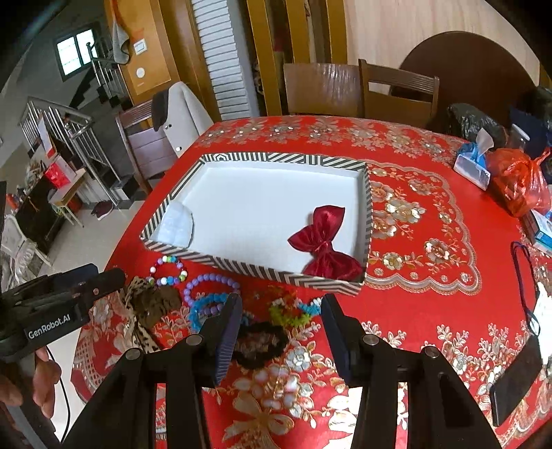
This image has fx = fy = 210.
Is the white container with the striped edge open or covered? It is open at the top.
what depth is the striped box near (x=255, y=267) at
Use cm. 23.5 cm
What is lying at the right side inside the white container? It is a shiny dark red bow.
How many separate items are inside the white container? Two items.
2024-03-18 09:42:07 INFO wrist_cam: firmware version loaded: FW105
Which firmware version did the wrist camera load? The wrist camera loaded firmware version FW105.
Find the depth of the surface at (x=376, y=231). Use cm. 28.4 cm
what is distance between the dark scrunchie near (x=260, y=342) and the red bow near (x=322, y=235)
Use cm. 14.8 cm
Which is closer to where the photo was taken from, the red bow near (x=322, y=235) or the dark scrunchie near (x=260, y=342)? The dark scrunchie
